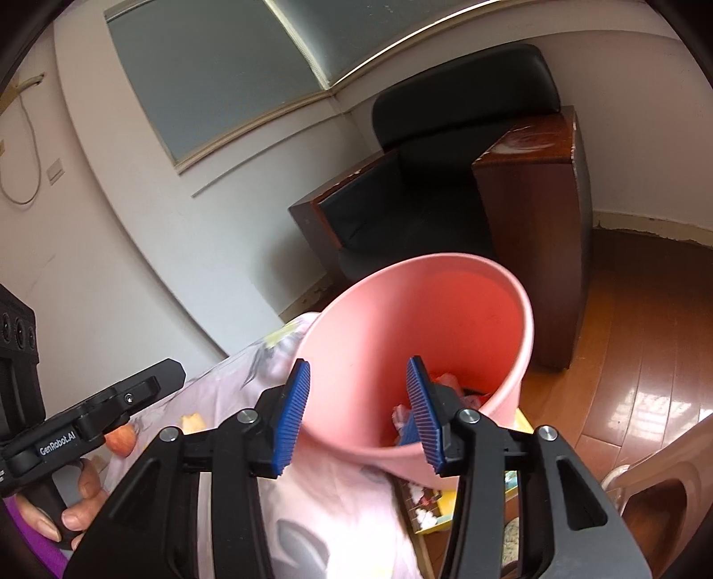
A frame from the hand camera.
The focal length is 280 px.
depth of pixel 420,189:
101 centimetres.
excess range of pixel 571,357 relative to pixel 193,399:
15 centimetres.
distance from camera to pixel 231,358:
37 centimetres.
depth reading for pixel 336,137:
138 centimetres.
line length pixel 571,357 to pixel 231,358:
72 centimetres.
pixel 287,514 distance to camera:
16 centimetres.
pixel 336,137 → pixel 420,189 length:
70 centimetres.
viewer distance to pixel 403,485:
32 centimetres.
